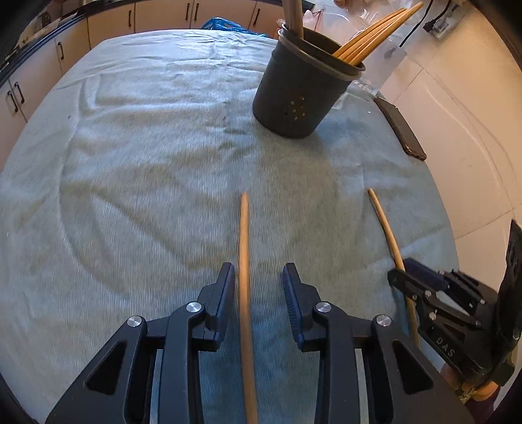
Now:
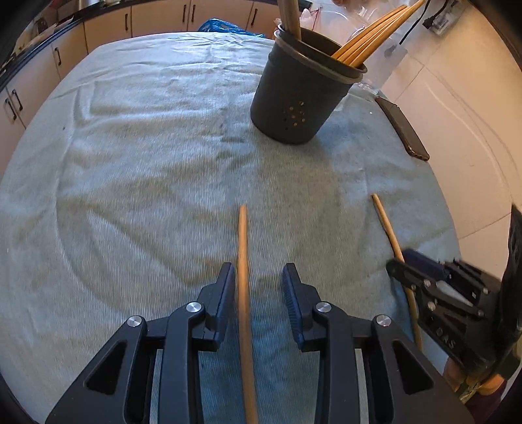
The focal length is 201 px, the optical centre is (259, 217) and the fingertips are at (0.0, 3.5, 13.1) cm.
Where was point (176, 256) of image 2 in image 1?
[177, 240]
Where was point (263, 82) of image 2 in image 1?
[265, 79]
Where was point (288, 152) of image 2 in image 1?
[288, 145]
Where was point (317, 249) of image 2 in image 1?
[315, 236]
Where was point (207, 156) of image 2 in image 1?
[211, 146]
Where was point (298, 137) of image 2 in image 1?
[298, 131]
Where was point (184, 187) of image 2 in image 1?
[187, 173]
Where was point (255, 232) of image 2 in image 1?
[255, 219]
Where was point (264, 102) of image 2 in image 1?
[266, 98]
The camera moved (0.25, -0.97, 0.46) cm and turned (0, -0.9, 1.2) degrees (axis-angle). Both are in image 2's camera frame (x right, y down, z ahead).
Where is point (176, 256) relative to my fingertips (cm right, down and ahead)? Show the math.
Match in image 1: (177, 240)
Lens distortion: too large to triangulate
Depth: about 12.2 cm
Right of the camera: about -5.5 cm
Down from the camera: about 2.6 cm
From the fingertips = (right, down, depth) - fingertips = (-5.5, 2.6, 12.2) - (0.0, 3.5, 13.1) = (-5.5, -0.9, -0.9) cm
Would closing now pinch that exact spot? no
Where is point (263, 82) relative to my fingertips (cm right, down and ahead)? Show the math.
Match in image 1: (265, 79)
Lens distortion: too large to triangulate
Depth: about 14.9 cm
Right of the camera: about 0.3 cm
Down from the camera: about -12.0 cm
From the fingertips = (right, down, depth) - fingertips = (0.3, -12.0, 14.9) - (0.0, 3.5, 13.1) = (0.3, -15.5, 1.8) cm
Would closing now pinch that exact spot? no
